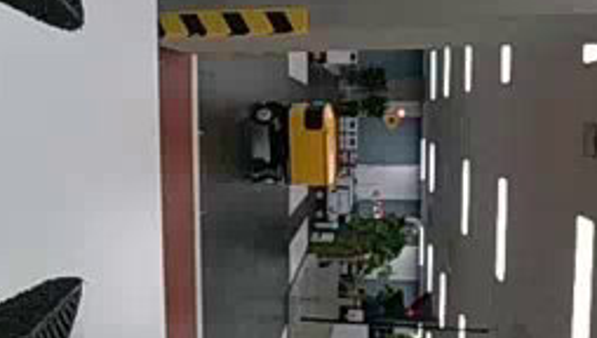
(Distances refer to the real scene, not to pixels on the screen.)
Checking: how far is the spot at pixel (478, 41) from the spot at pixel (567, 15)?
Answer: 0.63 m
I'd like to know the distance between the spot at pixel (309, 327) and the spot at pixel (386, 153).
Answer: 3.79 m
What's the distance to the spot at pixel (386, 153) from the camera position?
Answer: 10.02 m
